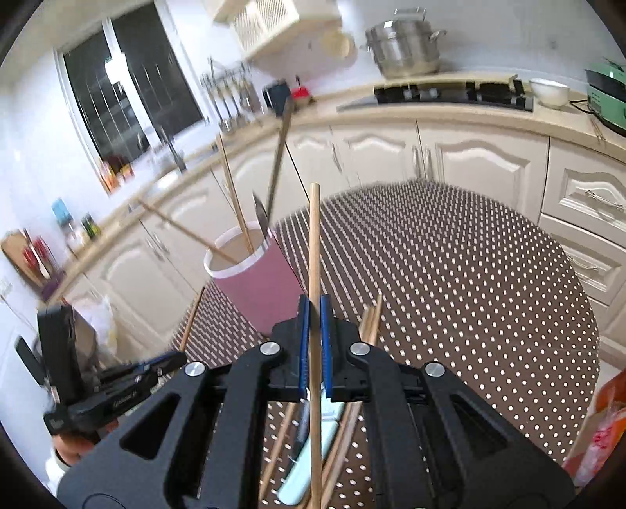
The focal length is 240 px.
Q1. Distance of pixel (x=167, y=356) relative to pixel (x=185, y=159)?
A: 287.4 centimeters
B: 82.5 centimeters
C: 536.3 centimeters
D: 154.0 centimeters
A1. D

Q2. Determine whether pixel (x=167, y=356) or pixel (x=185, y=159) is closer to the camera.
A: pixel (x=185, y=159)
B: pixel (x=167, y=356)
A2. B

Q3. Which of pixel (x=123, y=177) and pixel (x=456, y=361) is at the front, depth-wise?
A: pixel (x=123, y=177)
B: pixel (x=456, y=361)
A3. B

